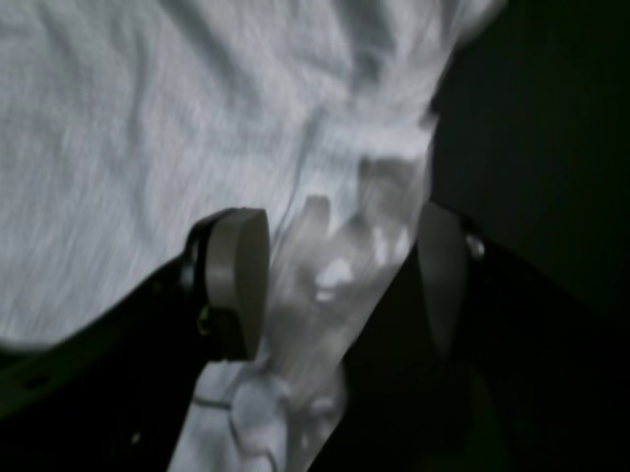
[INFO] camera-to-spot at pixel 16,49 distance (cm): 22.4
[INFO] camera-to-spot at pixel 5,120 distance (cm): 22.1
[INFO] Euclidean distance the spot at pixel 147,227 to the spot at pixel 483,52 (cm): 25.3
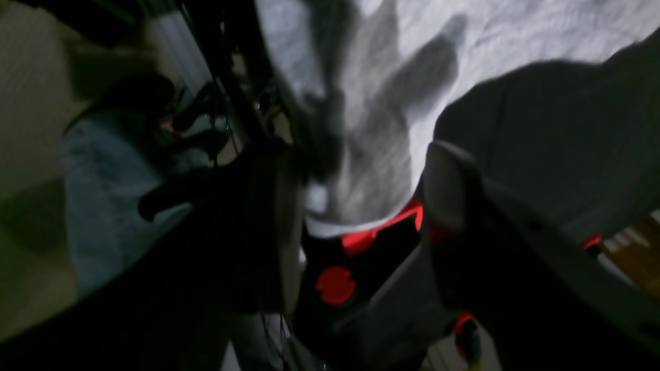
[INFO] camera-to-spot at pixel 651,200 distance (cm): 58.1
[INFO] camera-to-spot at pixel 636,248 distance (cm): 160.5
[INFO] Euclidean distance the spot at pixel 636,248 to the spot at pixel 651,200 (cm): 133.8
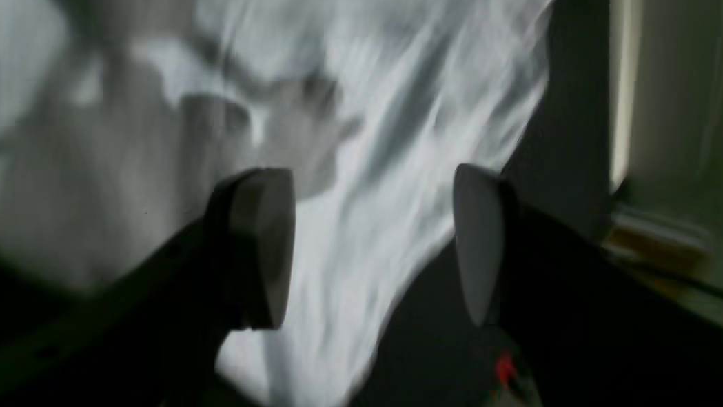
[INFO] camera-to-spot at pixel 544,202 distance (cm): 50.4
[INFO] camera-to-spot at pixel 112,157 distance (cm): 14.6
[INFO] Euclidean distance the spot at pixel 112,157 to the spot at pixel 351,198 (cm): 13.2
